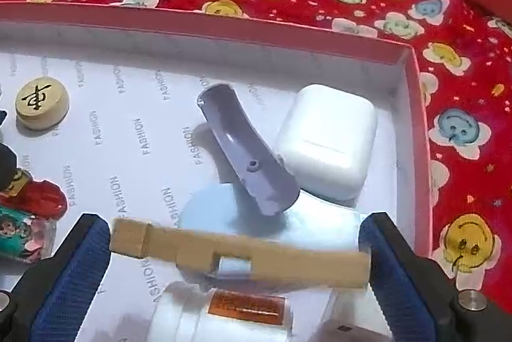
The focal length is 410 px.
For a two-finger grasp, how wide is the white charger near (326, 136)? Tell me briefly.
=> Measured across, the white charger near (326, 136) comes to 4.1 cm.
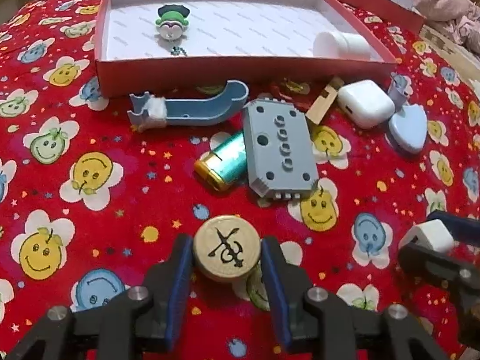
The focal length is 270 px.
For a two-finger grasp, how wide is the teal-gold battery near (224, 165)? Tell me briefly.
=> Measured across, the teal-gold battery near (224, 165) comes to 3.0 cm.
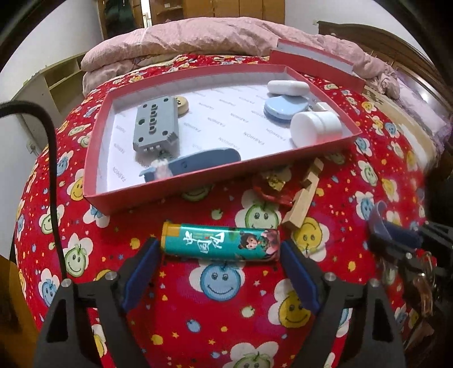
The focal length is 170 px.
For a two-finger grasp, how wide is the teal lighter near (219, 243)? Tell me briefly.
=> Measured across, the teal lighter near (219, 243) comes to 2.2 cm.
